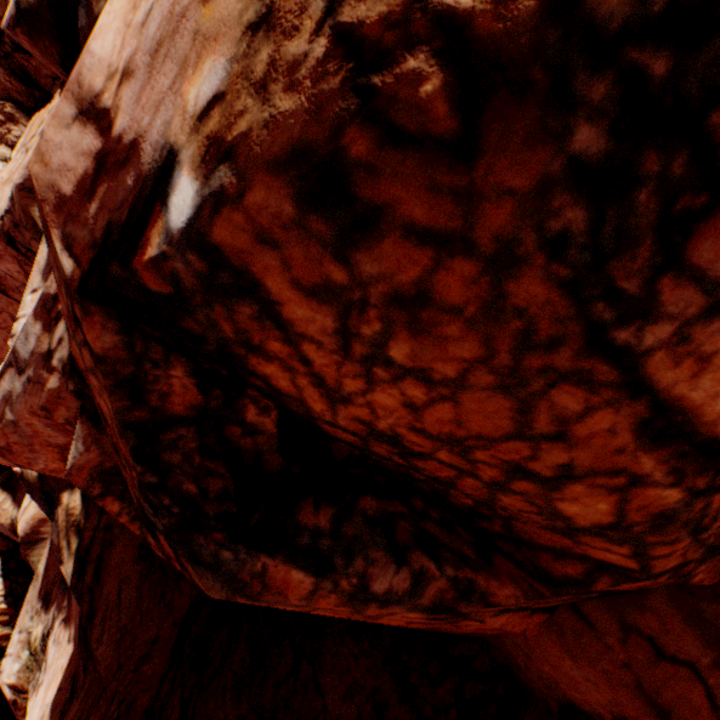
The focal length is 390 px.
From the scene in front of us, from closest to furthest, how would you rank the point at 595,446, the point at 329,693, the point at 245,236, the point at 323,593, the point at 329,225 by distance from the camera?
the point at 329,225, the point at 245,236, the point at 595,446, the point at 323,593, the point at 329,693

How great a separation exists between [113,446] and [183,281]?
4.33m

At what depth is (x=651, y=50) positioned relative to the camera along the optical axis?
178cm

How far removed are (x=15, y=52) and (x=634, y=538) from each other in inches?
3172

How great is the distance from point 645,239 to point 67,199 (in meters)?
4.74

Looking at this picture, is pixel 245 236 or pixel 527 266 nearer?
pixel 527 266

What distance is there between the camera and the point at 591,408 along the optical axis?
2629 mm

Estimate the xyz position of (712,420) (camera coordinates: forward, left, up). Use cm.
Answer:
(262, -240, -41)

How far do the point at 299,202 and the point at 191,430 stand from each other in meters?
3.19

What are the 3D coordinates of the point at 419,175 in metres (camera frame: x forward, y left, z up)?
(1.95, -0.29, 0.91)

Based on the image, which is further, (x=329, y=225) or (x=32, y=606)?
(x=32, y=606)

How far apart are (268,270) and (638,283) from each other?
2.25 m

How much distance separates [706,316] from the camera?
2.24m

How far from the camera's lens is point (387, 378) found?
122 inches

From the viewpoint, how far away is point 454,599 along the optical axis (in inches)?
181

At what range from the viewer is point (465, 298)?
2.27 m

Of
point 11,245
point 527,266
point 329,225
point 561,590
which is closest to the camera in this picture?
point 527,266

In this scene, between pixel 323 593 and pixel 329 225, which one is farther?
pixel 323 593

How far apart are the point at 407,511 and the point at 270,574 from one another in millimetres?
1853

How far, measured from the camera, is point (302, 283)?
2.71 meters

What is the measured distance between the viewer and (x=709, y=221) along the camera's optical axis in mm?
2029

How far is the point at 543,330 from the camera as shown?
2.35 meters

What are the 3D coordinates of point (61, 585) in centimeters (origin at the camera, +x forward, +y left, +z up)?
(1553, 1208, -914)
